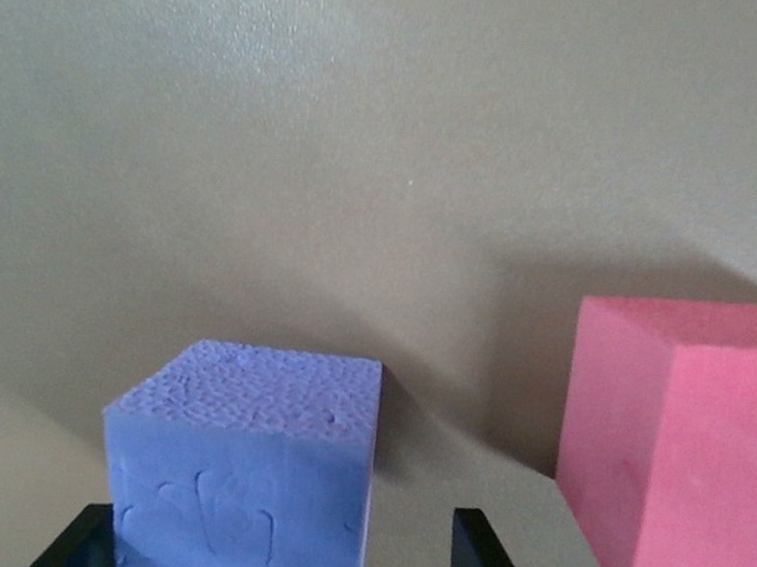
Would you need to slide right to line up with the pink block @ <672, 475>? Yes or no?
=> Yes
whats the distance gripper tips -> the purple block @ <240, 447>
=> 56 millimeters in a straight line.
